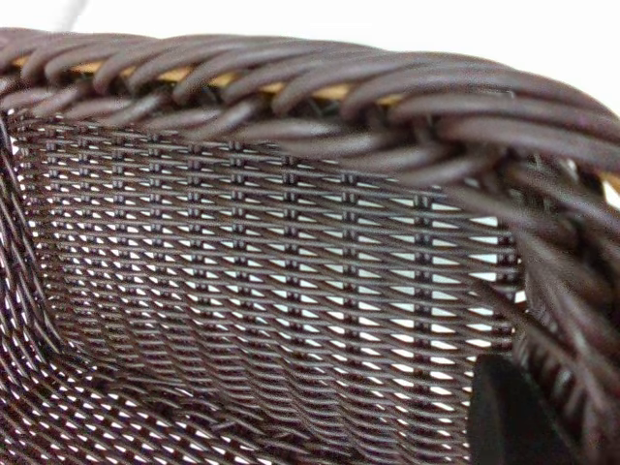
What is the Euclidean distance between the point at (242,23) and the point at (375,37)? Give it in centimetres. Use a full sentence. The point at (375,37) lies at a distance from the point at (242,23) of about 9.2cm.
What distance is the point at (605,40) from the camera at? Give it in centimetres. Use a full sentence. The point at (605,40) is at a depth of 25.5cm.
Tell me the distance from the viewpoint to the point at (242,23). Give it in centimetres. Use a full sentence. By my estimate, the point at (242,23) is 36.5cm from the camera.
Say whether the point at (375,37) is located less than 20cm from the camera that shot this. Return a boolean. False
